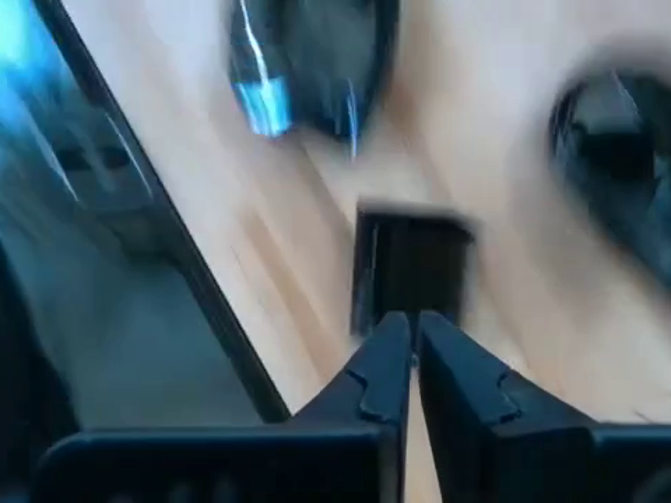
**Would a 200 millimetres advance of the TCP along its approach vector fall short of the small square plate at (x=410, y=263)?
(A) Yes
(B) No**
B

